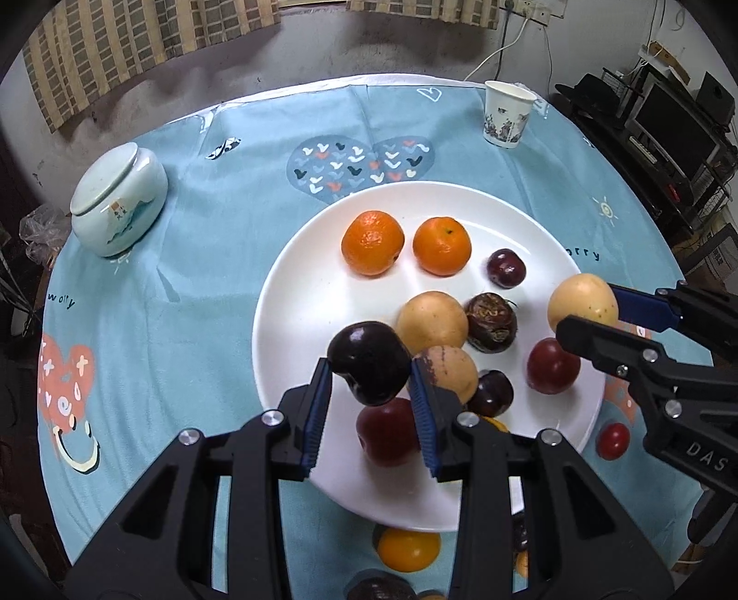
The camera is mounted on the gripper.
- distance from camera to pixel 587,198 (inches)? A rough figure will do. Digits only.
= 11
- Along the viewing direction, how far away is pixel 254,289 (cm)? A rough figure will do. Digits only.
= 21
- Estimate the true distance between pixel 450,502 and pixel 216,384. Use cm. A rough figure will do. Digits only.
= 18
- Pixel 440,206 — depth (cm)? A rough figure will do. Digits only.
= 23
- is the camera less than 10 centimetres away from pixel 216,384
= no
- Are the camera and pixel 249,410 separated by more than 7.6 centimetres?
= yes
